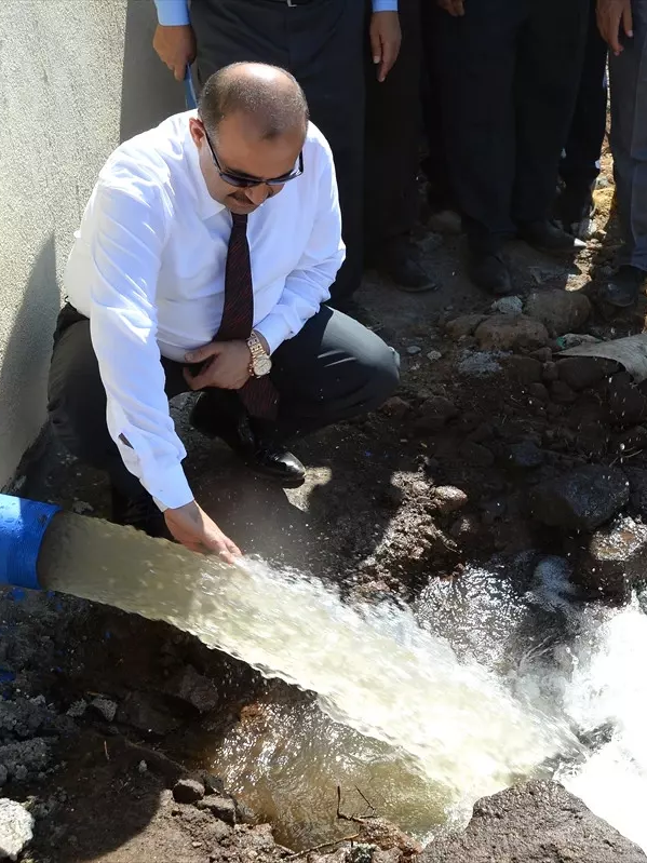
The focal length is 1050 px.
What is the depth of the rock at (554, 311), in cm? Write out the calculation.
Endpoints: (523, 309), (592, 309)
True size ~ 28.1 cm
Apparent size = 592 - 523 = 69 px
Distance = focal length * true size / apparent size = 1050 * 28.1 / 69 = 427.6 cm
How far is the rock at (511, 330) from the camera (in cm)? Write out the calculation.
Endpoints: (473, 334), (549, 334)
True size ~ 29.7 cm
Apparent size = 549 - 473 = 76 px
Distance = focal length * true size / apparent size = 1050 * 29.7 / 76 = 410.3 cm
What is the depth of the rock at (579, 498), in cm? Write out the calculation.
Endpoints: (533, 518), (629, 483)
True size ~ 34.0 cm
Apparent size = sqrt((629 - 533)**2 + (518 - 483)**2) = 102 px
Distance = focal length * true size / apparent size = 1050 * 34.0 / 102 = 350.0 cm
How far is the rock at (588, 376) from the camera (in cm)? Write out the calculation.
Endpoints: (556, 368), (621, 368)
True size ~ 24.4 cm
Apparent size = 621 - 556 = 65 px
Distance = focal length * true size / apparent size = 1050 * 24.4 / 65 = 394.2 cm
